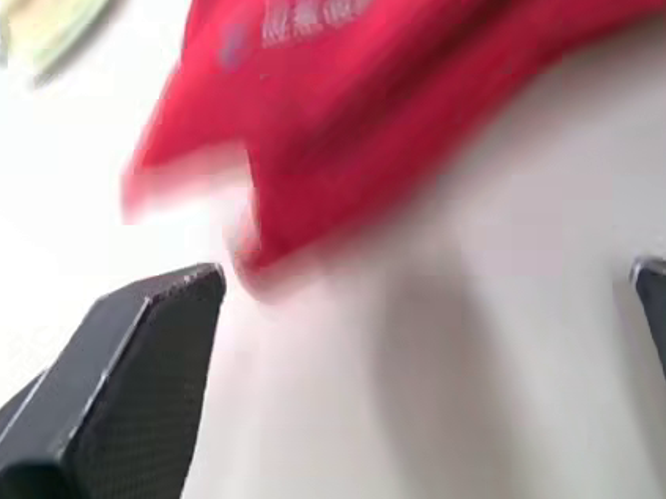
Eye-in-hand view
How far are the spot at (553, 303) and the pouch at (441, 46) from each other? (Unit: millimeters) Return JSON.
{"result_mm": 54}
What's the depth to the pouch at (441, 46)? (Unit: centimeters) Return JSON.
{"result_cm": 11.9}
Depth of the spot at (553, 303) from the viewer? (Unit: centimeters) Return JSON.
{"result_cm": 10.6}
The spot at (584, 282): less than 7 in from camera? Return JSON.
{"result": true}
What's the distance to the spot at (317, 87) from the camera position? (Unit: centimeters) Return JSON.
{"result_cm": 12.8}
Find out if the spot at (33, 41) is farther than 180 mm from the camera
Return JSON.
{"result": true}
